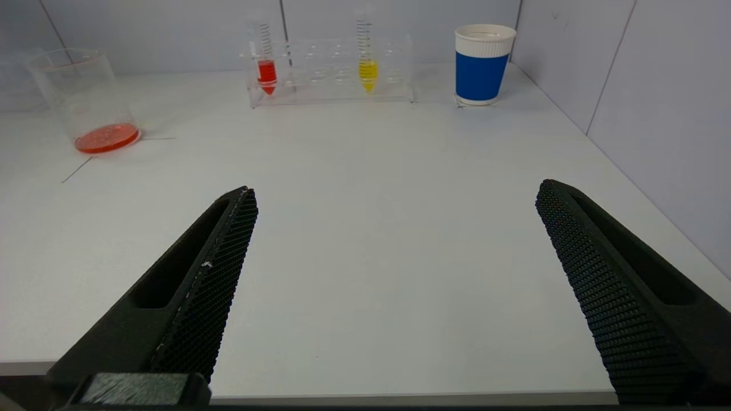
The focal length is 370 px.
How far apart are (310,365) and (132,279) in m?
0.165

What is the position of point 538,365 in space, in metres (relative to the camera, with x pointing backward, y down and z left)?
(-0.222, 0.093, -0.102)

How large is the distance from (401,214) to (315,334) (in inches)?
5.50

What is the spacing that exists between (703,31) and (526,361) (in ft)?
0.953

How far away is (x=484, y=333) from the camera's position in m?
0.241

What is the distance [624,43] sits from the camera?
0.374 metres

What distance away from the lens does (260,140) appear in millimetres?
460

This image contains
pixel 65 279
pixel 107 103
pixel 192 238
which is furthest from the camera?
pixel 107 103

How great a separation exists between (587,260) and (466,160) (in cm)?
32.4

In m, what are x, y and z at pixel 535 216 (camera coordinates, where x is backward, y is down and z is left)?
(-0.331, 0.005, -0.149)

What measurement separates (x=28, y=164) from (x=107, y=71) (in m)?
0.147

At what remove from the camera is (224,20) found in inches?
24.84

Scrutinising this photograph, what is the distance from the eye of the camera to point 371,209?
34.6 centimetres

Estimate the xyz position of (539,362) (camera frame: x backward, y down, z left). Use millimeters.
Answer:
(-224, 92, -104)

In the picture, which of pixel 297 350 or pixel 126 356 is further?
pixel 297 350

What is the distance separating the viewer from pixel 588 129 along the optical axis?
0.439 meters

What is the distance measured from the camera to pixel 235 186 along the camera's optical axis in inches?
14.90

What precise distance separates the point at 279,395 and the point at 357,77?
17.27 inches

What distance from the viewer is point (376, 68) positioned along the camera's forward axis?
0.516 metres

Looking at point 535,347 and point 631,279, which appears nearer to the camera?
point 631,279

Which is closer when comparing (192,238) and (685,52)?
(192,238)

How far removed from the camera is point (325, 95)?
54.7 centimetres

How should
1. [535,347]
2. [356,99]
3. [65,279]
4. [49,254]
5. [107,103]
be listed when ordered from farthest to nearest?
1. [356,99]
2. [107,103]
3. [49,254]
4. [65,279]
5. [535,347]
